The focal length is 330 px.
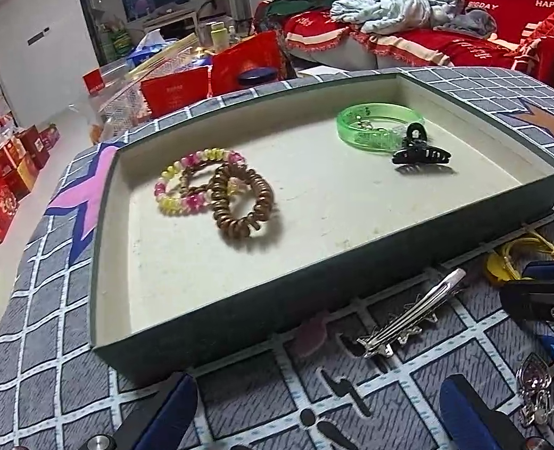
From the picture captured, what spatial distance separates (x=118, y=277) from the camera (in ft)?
0.584

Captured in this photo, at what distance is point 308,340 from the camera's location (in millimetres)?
139

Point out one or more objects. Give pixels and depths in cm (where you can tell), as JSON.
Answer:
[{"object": "silver hair clip", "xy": [412, 316], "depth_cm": 13.2}, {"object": "red sofa", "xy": [504, 30]}, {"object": "small pendant", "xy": [534, 393], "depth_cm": 9.2}, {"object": "floor", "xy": [7, 266]}]

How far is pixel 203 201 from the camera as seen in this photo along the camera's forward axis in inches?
8.81

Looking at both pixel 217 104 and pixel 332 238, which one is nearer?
pixel 332 238

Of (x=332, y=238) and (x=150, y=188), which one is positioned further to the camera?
(x=150, y=188)

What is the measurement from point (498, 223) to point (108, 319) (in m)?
0.214

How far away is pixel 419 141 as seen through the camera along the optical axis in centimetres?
21.6

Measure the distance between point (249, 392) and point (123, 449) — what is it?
0.231 ft

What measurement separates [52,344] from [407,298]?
21.2 centimetres

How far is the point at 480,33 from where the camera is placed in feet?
3.822

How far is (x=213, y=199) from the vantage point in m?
0.203

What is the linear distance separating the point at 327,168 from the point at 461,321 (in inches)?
5.60

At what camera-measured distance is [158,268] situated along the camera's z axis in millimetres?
191

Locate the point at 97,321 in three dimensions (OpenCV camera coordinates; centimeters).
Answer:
(-8.4, 4.0, 13.0)

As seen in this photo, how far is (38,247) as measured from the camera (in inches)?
9.80

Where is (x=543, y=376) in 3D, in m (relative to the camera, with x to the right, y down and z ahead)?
(0.115, 0.061, 0.096)

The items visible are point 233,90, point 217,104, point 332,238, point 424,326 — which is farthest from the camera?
point 233,90
